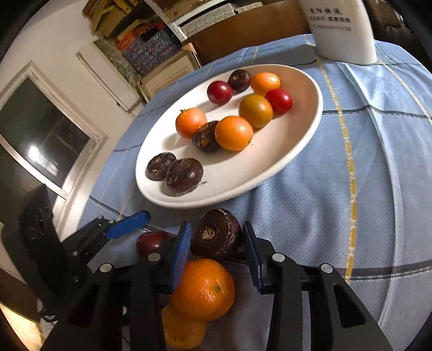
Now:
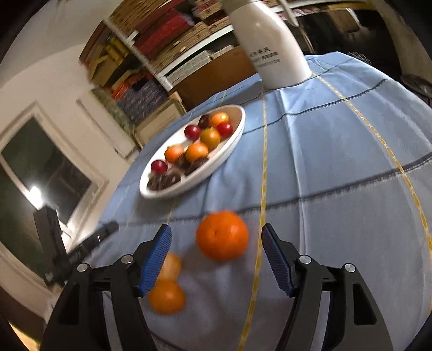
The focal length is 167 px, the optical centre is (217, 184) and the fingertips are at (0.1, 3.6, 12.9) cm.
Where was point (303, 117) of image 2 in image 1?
[391, 122]
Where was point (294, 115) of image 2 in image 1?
[379, 112]
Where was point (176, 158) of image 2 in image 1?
[194, 130]
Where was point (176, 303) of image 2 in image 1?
out of view
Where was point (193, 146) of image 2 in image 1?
[228, 121]
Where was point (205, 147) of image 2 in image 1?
[249, 125]
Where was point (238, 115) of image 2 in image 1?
[297, 82]
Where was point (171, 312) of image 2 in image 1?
out of view
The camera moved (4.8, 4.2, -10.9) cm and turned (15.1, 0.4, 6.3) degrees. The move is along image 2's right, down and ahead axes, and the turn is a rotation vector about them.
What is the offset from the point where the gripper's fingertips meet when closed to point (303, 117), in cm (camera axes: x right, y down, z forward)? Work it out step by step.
Match in image 1: (391, 122)
Lens distortion: too large to triangulate
Estimated depth ≈ 22.2 cm
Right of the camera ≈ 13.5 cm
Down from the camera ≈ -10.4 cm
From the fingertips = (right, down, depth) - fingertips = (13.5, -10.4, 22.2) - (0.1, 3.6, 12.9) = (13.4, -14.0, 9.3) cm
Between the fingers? no
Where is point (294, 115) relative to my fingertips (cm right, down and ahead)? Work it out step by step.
Match in image 1: (379, 112)
Lens distortion: too large to triangulate
Estimated depth ≈ 23.6 cm
Right of the camera ≈ 12.8 cm
Down from the camera ≈ -11.3 cm
From the fingertips = (right, down, depth) - fingertips = (12.8, -11.3, 23.6) - (0.1, 3.6, 12.9) = (12.7, -14.9, 10.7) cm
Between the fingers? no
